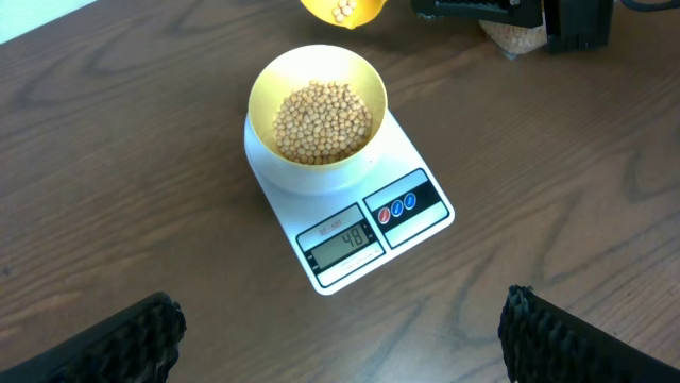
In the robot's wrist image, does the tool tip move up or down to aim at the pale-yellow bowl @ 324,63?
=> Up.
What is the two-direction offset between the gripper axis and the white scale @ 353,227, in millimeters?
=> 10 mm to the right, then 102 mm down.
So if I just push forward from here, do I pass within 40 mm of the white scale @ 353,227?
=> No.
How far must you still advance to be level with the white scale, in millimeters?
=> 208 mm.
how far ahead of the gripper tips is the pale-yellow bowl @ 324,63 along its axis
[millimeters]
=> 277 mm.
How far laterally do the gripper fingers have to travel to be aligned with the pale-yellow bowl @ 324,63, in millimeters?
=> 17 mm to the left.
